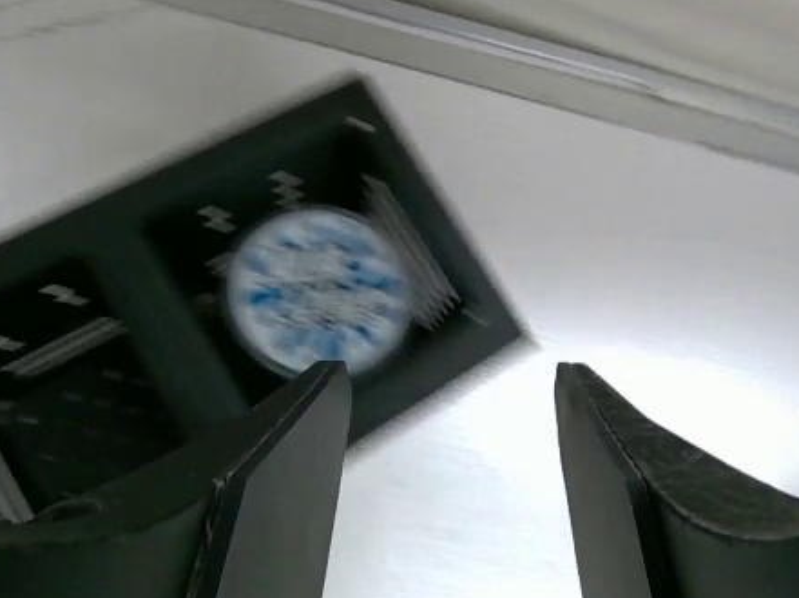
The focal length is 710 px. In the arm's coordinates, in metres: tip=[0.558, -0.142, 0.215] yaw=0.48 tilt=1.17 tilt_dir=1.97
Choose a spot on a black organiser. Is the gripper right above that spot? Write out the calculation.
Black organiser: pixel (77, 343)
Spot straight below the gripper: (415, 412)
Offset right in the image ≈ -0.120 m
Offset up in the image ≈ 0.031 m
Image right, in the arm's axes = (cos(yaw), sin(yaw)) = (cos(0.48), sin(0.48)) = (0.887, 0.462)
Image up, in the arm's axes = (-sin(yaw), cos(yaw)) = (-0.462, 0.887)
Move = offset right * image right + offset up * image up = -0.120 * (0.887, 0.462) + 0.031 * (-0.462, 0.887) = (-0.121, -0.028) m
New position = tip + move = (0.558, -0.142) + (-0.121, -0.028) = (0.437, -0.170) m
Length of the move = sqrt((-0.121)^2 + (-0.028)^2) = 0.124 m
Lined up (within 0.02 m)? 0.124 >= 0.02, so no
